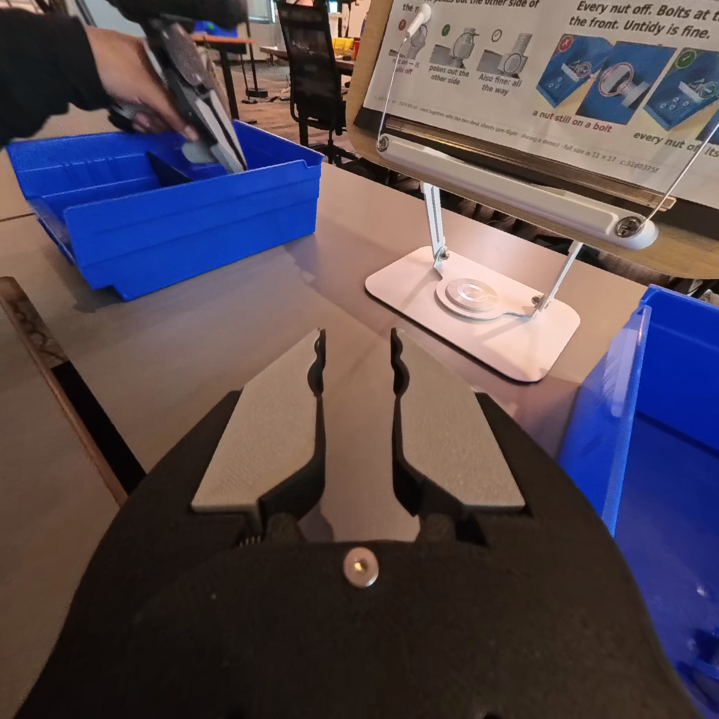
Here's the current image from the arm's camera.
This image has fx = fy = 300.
If I'm looking through this camera, how far away is the instruction board at x=545, y=78? It's 196 mm away.
How much is the distance from the spot at x=445, y=470 to the instruction board at x=545, y=78? Just about 264 mm.
How far does the camera sit from the grey table at x=218, y=342? 296 mm or so.
At what distance from the camera does the white stand at x=478, y=322 appear? Roughly 339 mm.
